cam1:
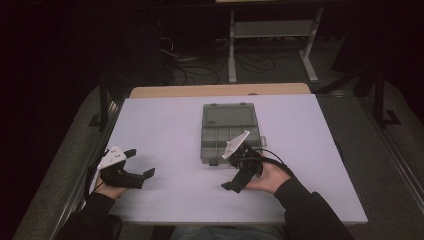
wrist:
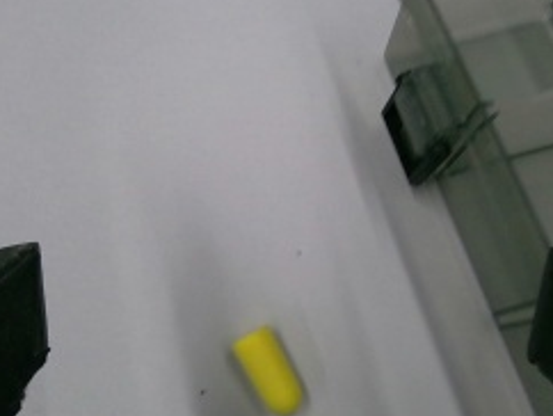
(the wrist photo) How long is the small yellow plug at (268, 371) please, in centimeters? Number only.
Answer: 2.5
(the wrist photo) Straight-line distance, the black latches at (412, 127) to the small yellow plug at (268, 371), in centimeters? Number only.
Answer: 8.0
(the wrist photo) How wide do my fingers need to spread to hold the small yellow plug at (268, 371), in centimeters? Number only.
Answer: 1.3
